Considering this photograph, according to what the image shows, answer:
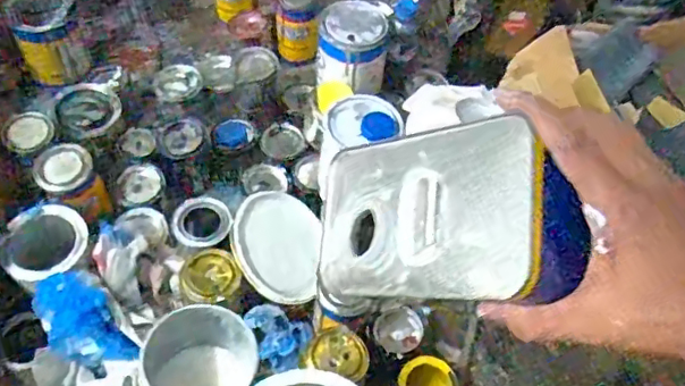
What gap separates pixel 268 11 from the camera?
1093mm

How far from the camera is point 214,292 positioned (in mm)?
758

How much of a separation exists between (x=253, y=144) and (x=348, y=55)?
19.1cm

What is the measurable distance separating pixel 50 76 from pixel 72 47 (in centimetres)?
5.9

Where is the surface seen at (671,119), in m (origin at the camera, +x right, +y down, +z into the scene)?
(0.484, -0.107, 0.942)

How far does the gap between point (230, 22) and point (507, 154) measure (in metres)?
0.855

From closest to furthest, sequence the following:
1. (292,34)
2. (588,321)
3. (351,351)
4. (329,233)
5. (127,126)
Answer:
(588,321)
(329,233)
(351,351)
(127,126)
(292,34)

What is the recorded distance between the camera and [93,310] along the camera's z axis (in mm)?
706

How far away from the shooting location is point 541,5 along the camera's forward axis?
36.66 inches

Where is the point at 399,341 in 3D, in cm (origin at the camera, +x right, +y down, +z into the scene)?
(7.2, 18.5, 79.9)

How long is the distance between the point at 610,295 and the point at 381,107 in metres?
0.530

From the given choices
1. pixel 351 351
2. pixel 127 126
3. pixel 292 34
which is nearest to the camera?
pixel 351 351

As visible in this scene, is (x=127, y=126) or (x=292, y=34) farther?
(x=292, y=34)

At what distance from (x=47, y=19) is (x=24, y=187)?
333mm

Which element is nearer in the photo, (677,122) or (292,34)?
(677,122)

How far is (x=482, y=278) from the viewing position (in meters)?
0.349

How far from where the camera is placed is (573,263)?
34.8cm

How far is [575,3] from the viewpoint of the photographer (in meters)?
1.065

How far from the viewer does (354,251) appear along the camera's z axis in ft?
1.400

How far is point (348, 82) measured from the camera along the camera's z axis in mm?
946

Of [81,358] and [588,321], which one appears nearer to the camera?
[588,321]

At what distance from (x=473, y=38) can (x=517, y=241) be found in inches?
27.17

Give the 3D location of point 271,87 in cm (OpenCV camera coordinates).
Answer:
(-10.6, -15.6, 94.7)
